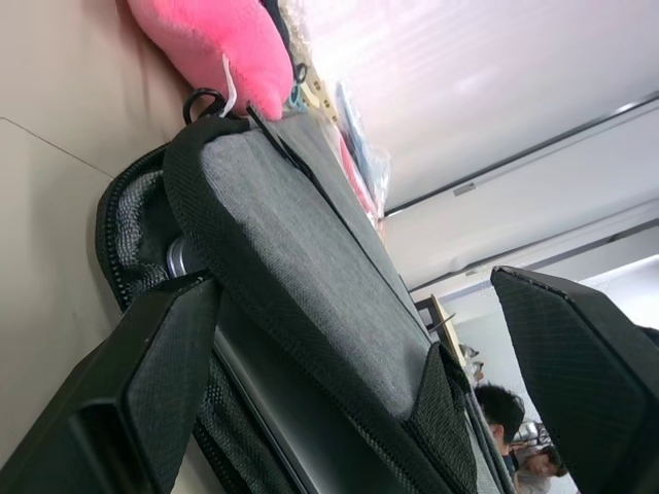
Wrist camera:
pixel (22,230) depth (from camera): 0.094 m
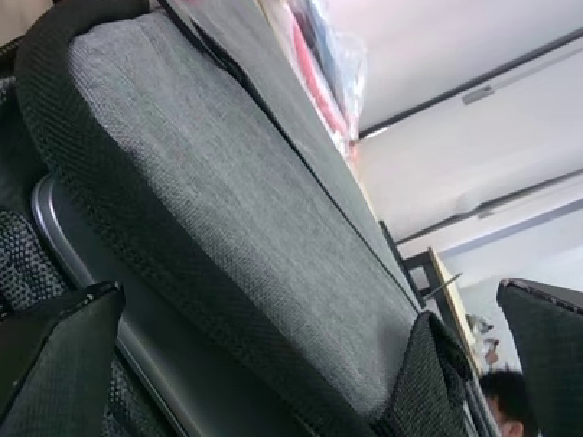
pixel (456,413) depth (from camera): 0.149 m
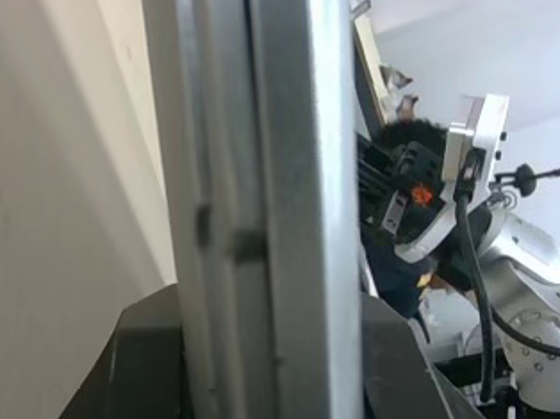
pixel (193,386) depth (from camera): 0.061 m
